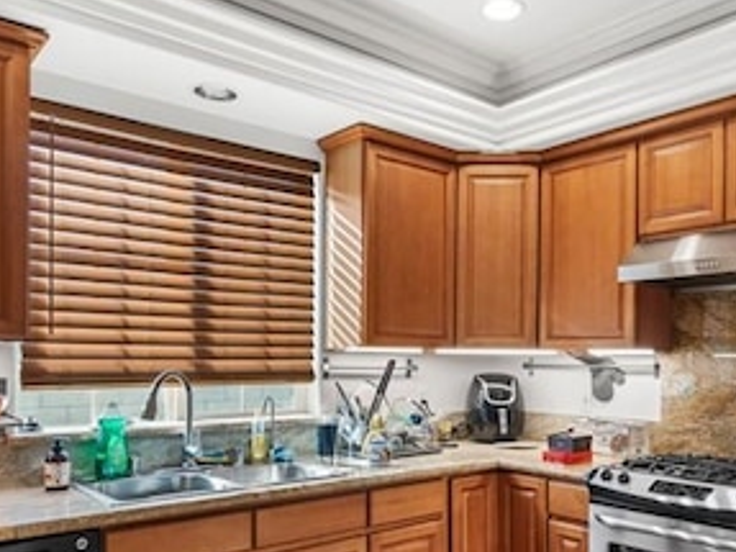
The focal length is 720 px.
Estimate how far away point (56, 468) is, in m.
2.490
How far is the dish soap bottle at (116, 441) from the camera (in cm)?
271.5
